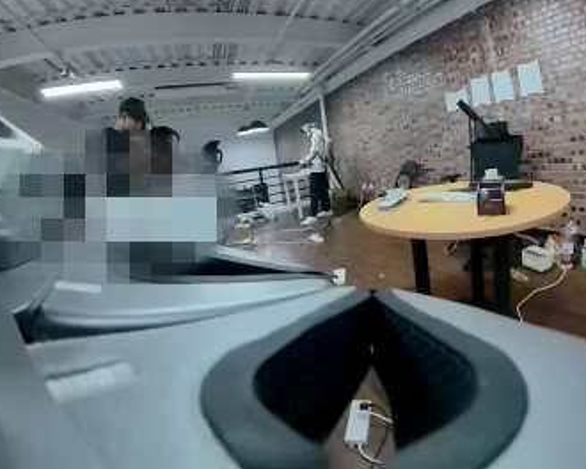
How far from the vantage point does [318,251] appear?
10.398 ft

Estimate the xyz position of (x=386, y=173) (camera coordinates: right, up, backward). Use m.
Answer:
(1.424, 0.917, -3.924)

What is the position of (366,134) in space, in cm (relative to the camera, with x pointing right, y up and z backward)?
(117.6, 163.4, -410.3)

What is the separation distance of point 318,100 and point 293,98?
1.815 ft

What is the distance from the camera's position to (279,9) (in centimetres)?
271.1

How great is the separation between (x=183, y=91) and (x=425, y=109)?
14.411ft

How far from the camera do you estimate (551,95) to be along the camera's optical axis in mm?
1317

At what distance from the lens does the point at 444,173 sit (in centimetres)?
279.6

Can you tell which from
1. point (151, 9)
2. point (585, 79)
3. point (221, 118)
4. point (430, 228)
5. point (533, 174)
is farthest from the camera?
point (221, 118)

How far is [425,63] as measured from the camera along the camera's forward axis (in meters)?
2.485

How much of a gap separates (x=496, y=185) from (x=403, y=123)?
2813 mm

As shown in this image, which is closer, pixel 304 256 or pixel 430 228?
pixel 430 228

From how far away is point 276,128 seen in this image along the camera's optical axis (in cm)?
563.5

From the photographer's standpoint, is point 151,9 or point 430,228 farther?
point 151,9

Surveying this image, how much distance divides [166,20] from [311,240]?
326.5cm

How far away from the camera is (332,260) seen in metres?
2.832

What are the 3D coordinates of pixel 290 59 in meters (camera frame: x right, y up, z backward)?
(-0.215, 3.232, -4.443)

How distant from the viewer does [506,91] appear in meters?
1.688

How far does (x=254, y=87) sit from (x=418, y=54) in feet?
11.926

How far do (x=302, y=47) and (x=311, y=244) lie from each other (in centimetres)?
328.1

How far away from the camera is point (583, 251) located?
1.238 metres

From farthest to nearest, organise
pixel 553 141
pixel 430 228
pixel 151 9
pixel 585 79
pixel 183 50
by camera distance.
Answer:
1. pixel 183 50
2. pixel 151 9
3. pixel 553 141
4. pixel 585 79
5. pixel 430 228

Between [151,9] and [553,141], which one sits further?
[151,9]
